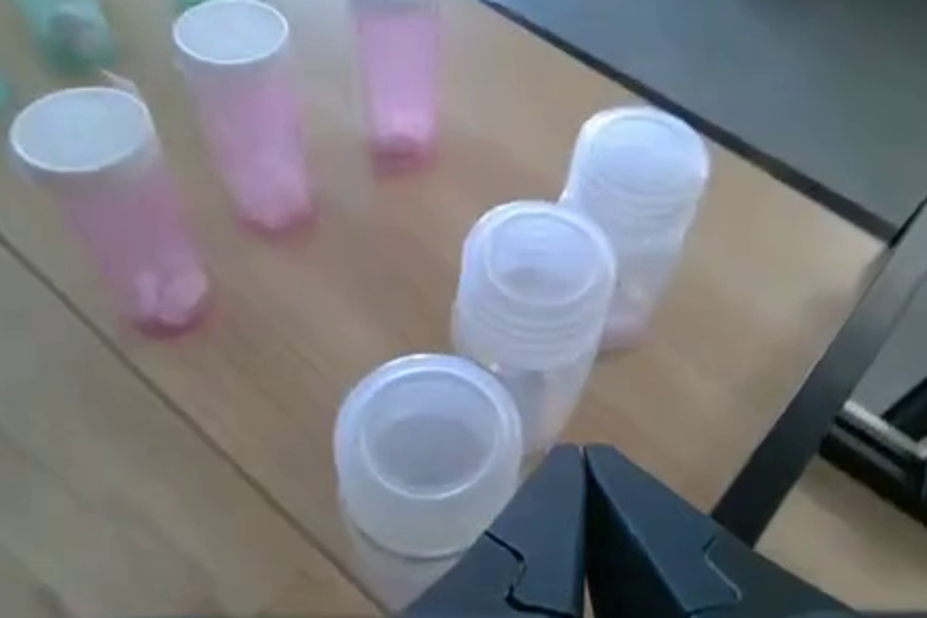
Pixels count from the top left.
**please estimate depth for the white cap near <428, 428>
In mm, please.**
129 millimeters

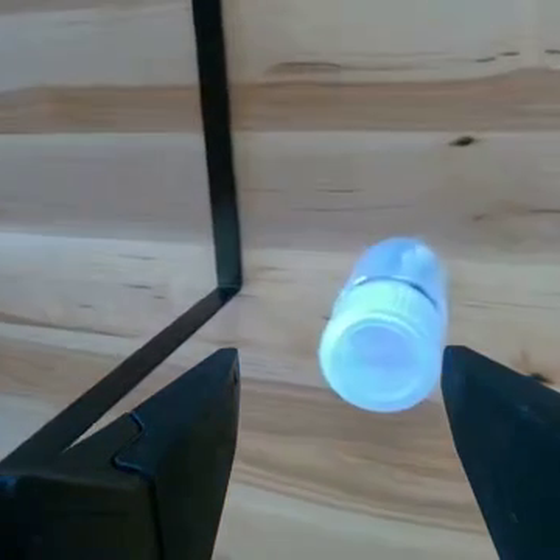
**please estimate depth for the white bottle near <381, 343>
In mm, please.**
127 millimeters

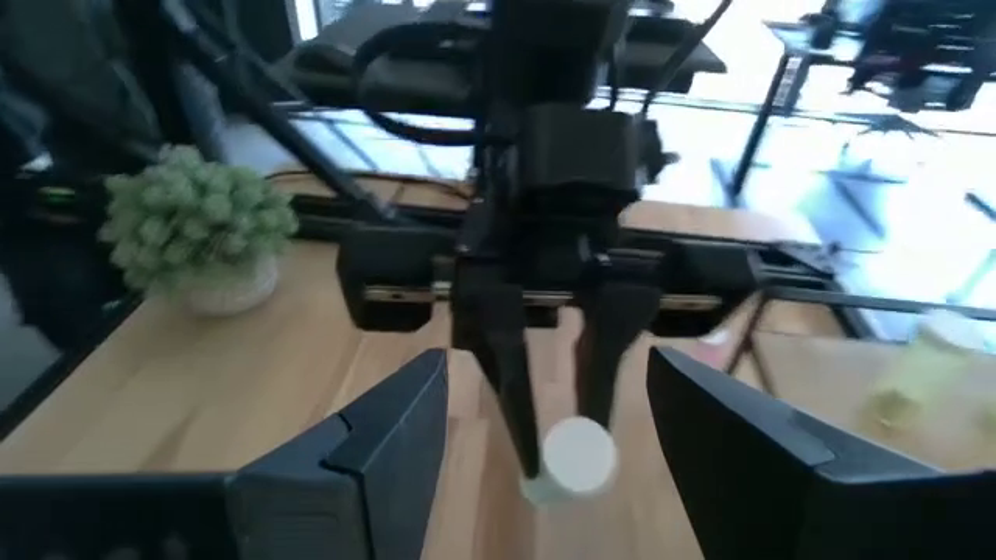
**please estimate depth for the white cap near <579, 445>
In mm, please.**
176 millimeters

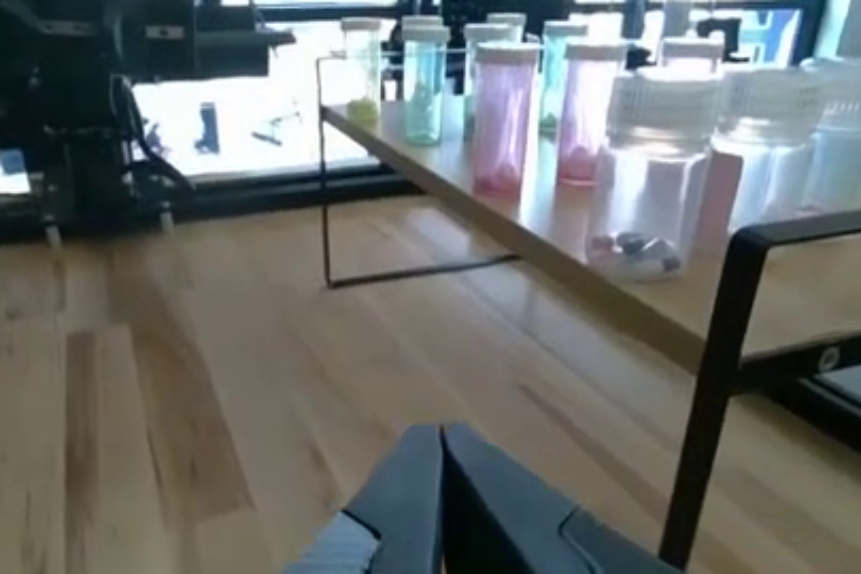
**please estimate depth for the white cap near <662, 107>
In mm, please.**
204 millimeters

